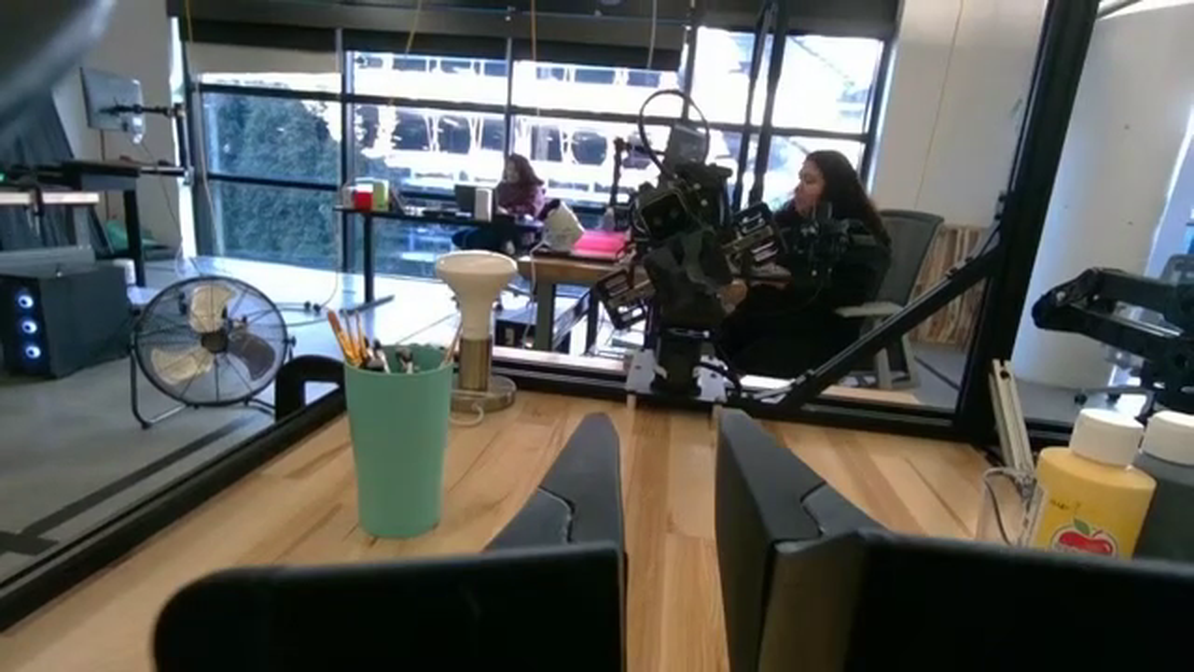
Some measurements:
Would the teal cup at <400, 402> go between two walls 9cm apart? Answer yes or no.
yes

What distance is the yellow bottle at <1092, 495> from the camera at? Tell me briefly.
30.9cm from the camera.

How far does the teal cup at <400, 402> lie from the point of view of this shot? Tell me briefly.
Roughly 41.7cm.

